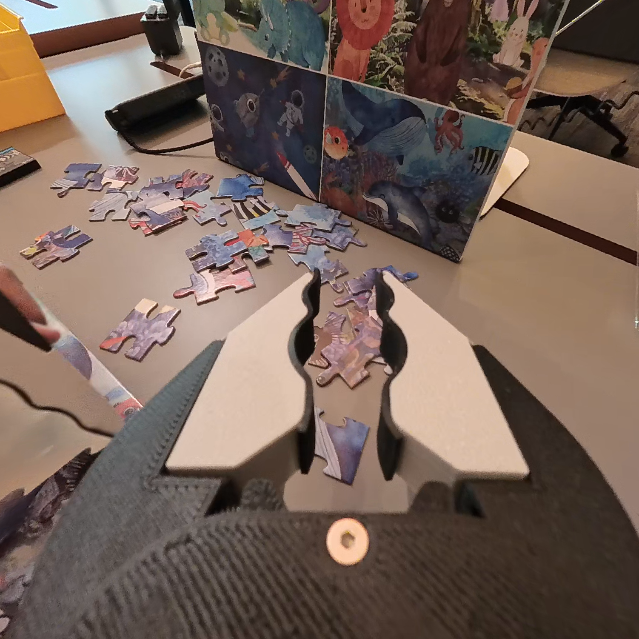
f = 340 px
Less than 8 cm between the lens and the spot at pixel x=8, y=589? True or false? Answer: false
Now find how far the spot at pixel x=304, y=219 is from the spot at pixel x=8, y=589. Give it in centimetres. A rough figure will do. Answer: 29 cm
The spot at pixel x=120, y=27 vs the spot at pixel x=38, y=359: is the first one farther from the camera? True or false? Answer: true
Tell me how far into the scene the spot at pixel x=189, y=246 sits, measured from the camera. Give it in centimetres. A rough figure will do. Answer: 32 cm
